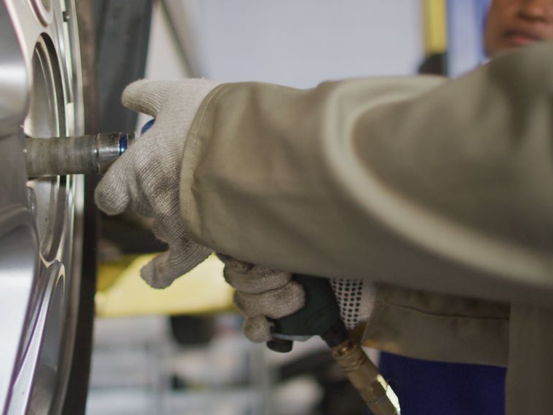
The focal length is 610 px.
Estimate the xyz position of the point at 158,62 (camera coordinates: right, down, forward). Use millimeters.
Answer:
(-361, -446, 1842)

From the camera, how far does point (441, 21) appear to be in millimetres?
3028

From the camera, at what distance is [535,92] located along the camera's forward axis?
15.9 inches

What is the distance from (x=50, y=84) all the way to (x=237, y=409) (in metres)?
1.80

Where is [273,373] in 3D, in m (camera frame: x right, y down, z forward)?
(-0.01, 0.62, 2.29)

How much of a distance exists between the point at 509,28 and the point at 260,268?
34.9 inches

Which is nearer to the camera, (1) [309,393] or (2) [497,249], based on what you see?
(2) [497,249]

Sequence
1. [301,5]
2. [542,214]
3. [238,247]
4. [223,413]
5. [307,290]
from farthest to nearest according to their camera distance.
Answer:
[301,5] > [223,413] > [307,290] > [238,247] > [542,214]

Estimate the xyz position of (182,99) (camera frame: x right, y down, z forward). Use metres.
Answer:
(-0.09, -0.10, 0.55)

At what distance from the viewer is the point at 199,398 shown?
2.20 m

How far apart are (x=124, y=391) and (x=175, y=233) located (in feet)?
5.68

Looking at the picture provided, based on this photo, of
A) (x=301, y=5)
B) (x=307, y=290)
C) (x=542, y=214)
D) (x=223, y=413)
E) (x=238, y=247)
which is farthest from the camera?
(x=301, y=5)

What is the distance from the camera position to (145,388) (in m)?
2.13

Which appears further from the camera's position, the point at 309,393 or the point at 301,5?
the point at 301,5

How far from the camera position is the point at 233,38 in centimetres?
304

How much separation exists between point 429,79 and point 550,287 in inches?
7.4

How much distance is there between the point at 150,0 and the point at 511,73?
77cm

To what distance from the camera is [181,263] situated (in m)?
0.61

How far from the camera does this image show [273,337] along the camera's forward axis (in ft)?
2.25

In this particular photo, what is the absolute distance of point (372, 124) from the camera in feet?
1.48

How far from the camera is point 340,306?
2.24ft

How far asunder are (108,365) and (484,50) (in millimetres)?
1577

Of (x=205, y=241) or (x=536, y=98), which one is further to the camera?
(x=205, y=241)
